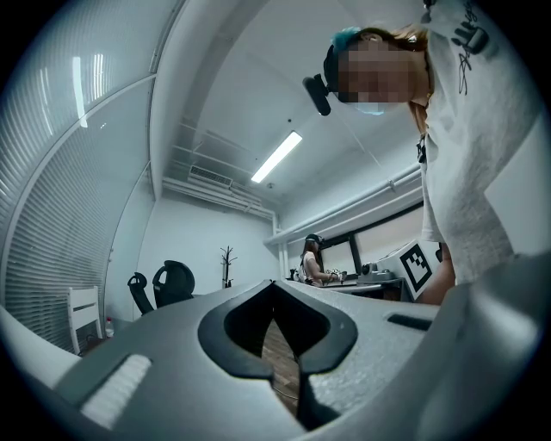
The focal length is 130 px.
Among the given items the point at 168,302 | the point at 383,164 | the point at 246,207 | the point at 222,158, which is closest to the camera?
the point at 168,302

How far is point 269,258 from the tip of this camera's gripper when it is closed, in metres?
3.552

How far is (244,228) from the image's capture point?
3.386 meters

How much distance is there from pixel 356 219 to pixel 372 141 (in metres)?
1.700

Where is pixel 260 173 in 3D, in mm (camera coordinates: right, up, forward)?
(-234, 811, 2326)

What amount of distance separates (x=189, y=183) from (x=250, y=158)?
4.589 feet

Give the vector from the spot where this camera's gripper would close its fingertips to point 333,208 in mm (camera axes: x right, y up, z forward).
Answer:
(1037, 212, 2002)

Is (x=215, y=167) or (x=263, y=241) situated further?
(x=263, y=241)

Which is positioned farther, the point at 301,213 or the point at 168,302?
the point at 301,213

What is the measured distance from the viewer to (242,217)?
3.482 metres

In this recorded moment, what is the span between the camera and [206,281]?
7.389 ft

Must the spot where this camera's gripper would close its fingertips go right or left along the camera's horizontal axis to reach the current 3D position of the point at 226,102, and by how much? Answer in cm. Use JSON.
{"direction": "left", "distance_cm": 74.1}

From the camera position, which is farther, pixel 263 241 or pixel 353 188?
pixel 263 241

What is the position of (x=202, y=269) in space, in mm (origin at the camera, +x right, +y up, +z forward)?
(-1406, -1043, 2309)

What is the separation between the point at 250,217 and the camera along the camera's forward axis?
364.5 centimetres

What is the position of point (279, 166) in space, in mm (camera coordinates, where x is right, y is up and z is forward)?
(145, 1164, 2860)

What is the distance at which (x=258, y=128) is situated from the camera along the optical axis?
2.093 m

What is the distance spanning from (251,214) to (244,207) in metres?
0.525

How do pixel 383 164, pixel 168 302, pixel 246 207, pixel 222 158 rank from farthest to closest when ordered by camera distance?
pixel 246 207 > pixel 222 158 > pixel 383 164 > pixel 168 302

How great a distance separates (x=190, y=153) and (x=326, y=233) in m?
3.443

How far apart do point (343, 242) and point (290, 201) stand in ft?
6.037

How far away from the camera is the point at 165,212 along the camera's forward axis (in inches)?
88.51

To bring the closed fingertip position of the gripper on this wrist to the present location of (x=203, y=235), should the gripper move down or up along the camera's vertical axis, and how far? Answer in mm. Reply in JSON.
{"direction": "down", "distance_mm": 349}

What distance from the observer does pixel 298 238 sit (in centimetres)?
326.6

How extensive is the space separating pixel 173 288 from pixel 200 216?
8.503 feet

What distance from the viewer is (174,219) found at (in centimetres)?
232.8
